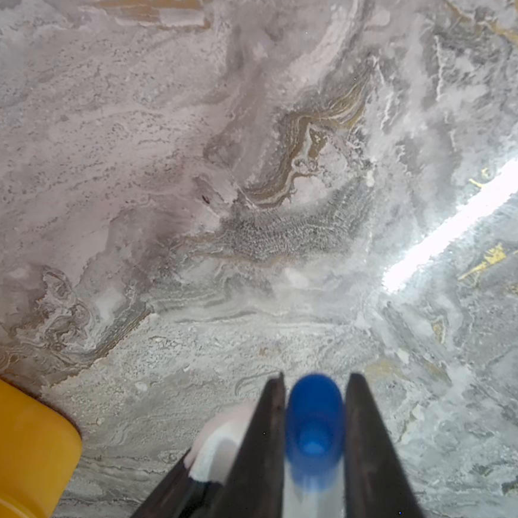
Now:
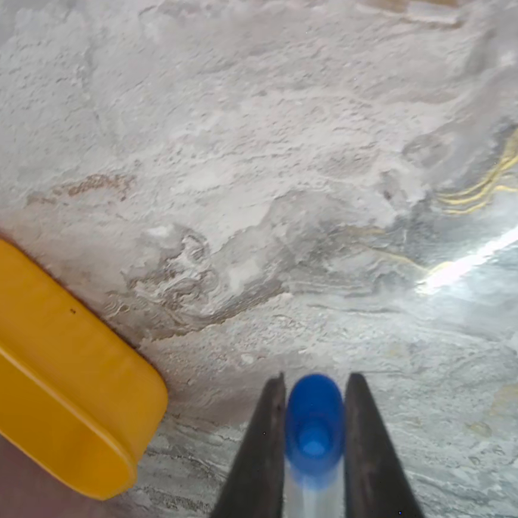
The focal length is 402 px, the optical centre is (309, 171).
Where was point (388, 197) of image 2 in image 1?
[207, 201]
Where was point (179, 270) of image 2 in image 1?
[50, 309]
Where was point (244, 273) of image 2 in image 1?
[109, 301]
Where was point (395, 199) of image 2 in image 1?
[213, 202]
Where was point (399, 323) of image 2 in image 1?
[259, 323]
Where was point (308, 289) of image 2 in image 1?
[170, 306]
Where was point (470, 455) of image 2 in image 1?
hidden
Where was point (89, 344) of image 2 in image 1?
out of view
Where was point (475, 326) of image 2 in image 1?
[324, 313]
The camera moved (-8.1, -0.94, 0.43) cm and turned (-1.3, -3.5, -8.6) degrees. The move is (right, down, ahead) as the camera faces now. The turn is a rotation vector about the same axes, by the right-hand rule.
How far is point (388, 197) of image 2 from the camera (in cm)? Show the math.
In image 1: (207, 201)
Lens distortion: small
Without the rotation = (207, 201) rotated by (1.3, 3.5, 8.6) degrees = (230, 178)
Shift in x = 230 - 388 = -158 px
Pixels from centre = 230 - 309 = -79 px
Depth = (focal length × move right - pixels from centre × move ahead) / shift = (402 × (-8.1) - (-79) × 0.43) / (-158) = (-3256.2 - (-33.97)) / (-158) = -3222.23 / (-158) = 20.4 cm
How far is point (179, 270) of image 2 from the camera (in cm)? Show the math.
In image 1: (50, 309)
Lens distortion: small, but non-square pixels can throw off triangulation
Depth ≈ 28.9 cm
